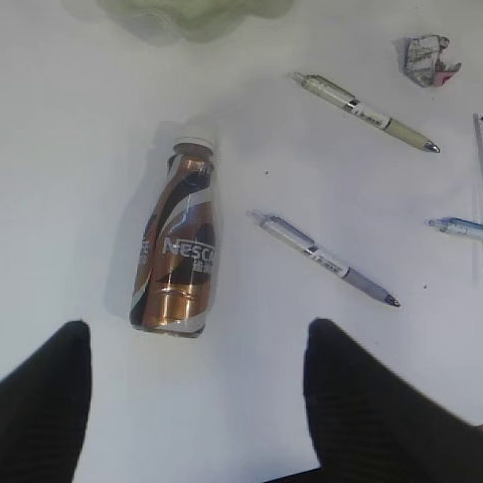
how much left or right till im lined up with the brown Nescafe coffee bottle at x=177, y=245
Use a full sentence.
Lining my fingers up with the brown Nescafe coffee bottle at x=177, y=245 takes a sideways move of 13 millimeters to the left.
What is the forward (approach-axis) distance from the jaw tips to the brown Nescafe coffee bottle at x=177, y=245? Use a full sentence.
The forward offset of the brown Nescafe coffee bottle at x=177, y=245 from the gripper's fingertips along the gripper's pointing direction is 228 millimeters.
